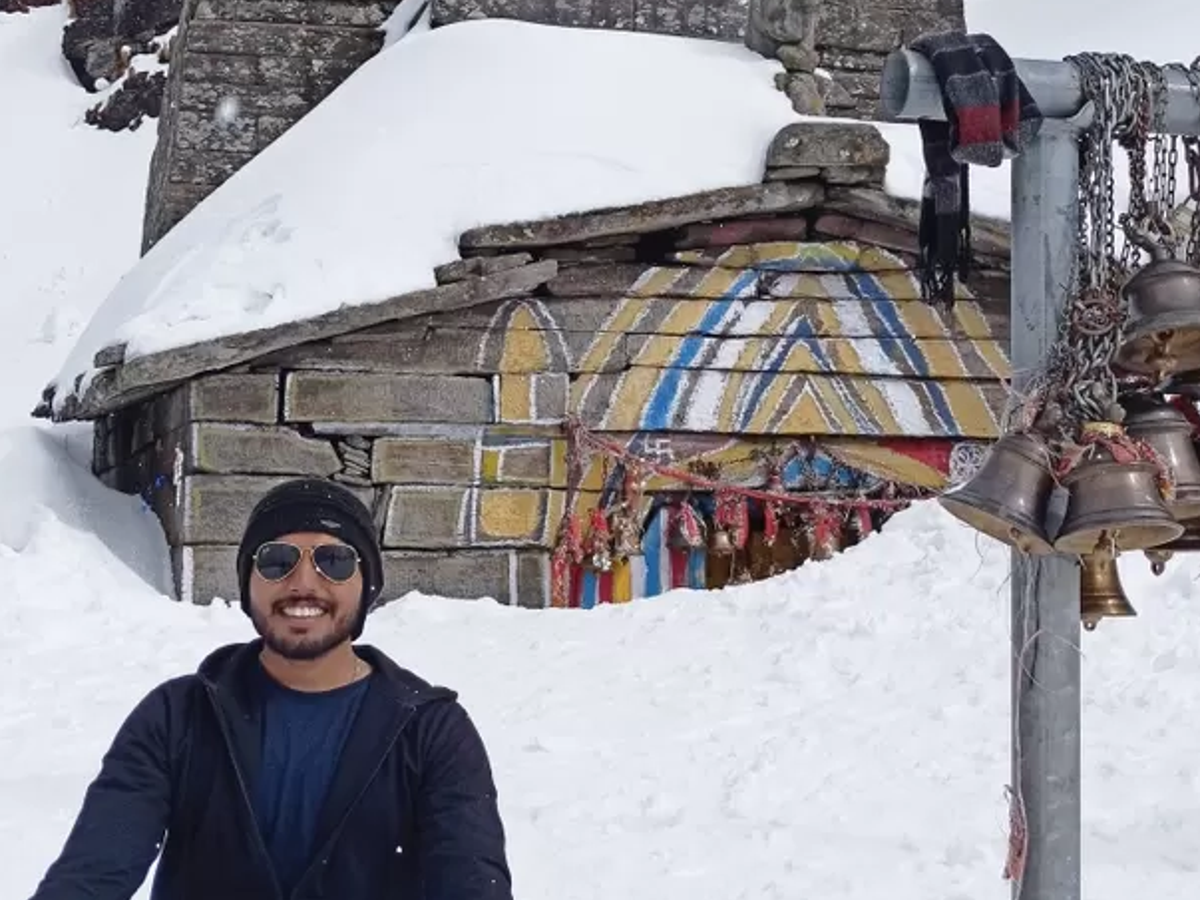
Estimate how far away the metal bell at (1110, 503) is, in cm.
390.4
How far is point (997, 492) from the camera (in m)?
3.963
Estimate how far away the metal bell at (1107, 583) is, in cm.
447.7
